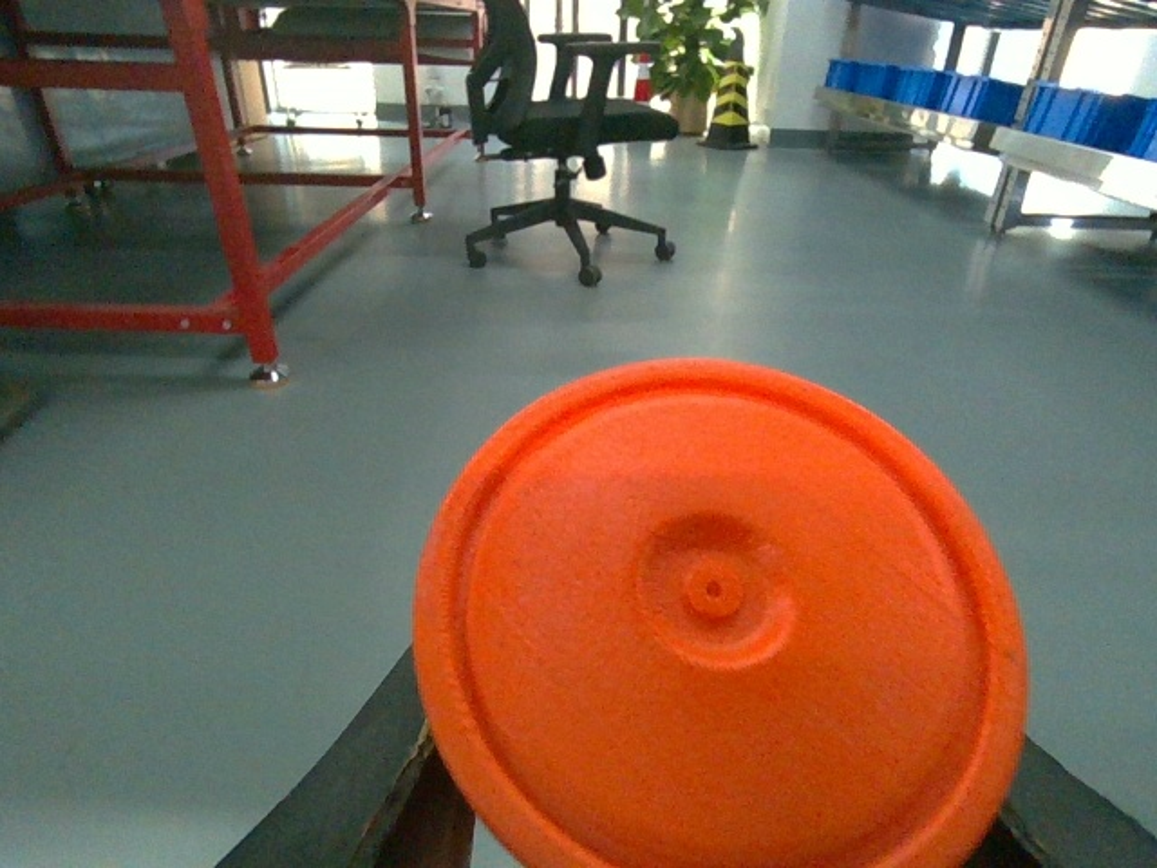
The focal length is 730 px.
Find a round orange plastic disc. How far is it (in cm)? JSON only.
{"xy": [716, 628], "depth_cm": 6.3}
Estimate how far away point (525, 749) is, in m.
0.062
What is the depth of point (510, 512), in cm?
6.4
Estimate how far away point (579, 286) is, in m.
2.037
